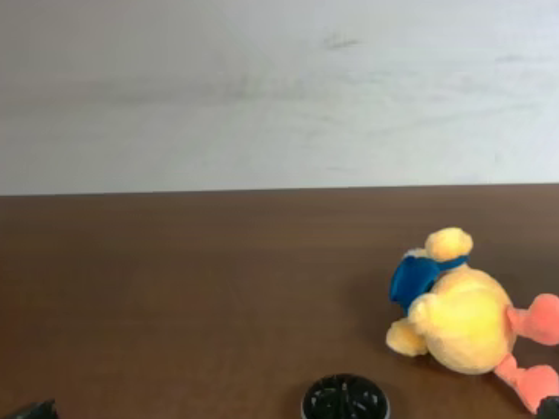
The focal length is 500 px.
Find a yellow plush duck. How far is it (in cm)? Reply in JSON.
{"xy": [463, 324], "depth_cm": 30.5}
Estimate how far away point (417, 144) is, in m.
0.589
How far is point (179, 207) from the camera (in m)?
0.608
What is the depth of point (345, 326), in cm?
38.9
